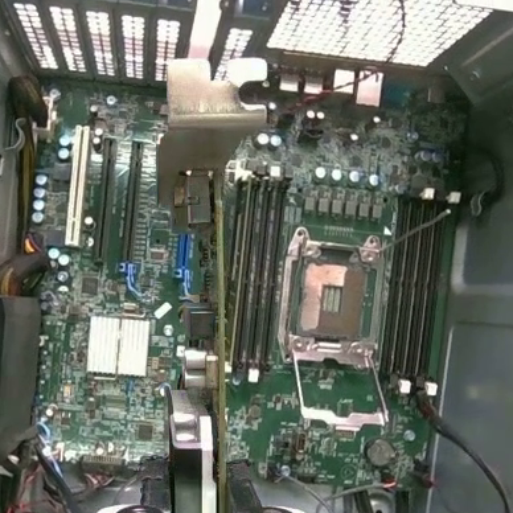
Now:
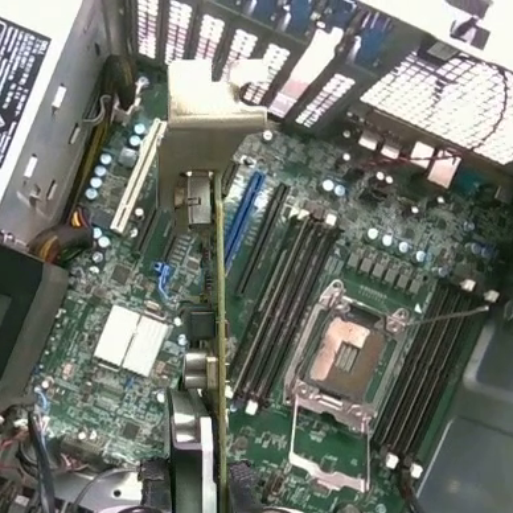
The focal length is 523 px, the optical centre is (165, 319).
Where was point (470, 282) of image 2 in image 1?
[429, 190]
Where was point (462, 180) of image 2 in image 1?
[391, 94]
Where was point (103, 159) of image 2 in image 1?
[39, 180]
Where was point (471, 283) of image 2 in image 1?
[430, 191]
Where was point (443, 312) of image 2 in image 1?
[412, 227]
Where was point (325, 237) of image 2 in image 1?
[276, 189]
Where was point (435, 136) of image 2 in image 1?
[351, 59]
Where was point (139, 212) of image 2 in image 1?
[89, 220]
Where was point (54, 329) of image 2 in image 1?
[42, 357]
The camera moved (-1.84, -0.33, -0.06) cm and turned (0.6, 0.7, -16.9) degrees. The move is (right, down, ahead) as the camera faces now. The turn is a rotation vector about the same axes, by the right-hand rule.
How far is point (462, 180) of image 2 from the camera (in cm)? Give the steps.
Match in image 1: (391, 94)
Lens distortion: small
With the camera's turn undone = (391, 94) rotated by (-0.6, -0.7, 16.9) degrees = (437, 175)
Parallax in x = 437 − 462 = -25 px
Pixels from centre = 437 − 165 = 272 px
Depth = (focal length × move right − pixels from centre × move ahead) / parallax = (523 × (-1.84) − 272 × (-0.06)) / (-25) = (-962.32 − (-16.32)) / (-25) = -946 / (-25) = 37.8 cm
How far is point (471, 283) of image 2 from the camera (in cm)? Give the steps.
Match in image 1: (430, 191)
Lens distortion: small
With the camera's turn undone = (430, 191) rotated by (-0.6, -0.7, 16.9) degrees = (446, 278)
Parallax in x = 446 − 471 = -25 px
Pixels from centre = 446 − 165 = 281 px
Depth = (focal length × move right − pixels from centre × move ahead) / parallax = (523 × (-1.84) − 281 × (-0.06)) / (-25) = (-962.32 − (-16.86)) / (-25) = -945.46 / (-25) = 37.8 cm
